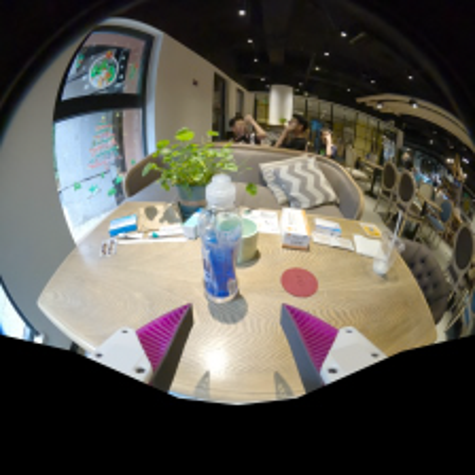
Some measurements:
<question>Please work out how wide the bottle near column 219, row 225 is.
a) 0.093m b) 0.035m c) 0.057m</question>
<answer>c</answer>
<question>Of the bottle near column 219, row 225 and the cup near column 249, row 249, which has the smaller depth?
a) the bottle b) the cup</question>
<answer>a</answer>
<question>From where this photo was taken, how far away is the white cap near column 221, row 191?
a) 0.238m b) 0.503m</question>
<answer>a</answer>
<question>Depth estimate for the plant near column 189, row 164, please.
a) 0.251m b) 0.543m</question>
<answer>b</answer>
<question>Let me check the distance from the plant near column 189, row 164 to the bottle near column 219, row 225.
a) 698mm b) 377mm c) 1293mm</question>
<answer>b</answer>
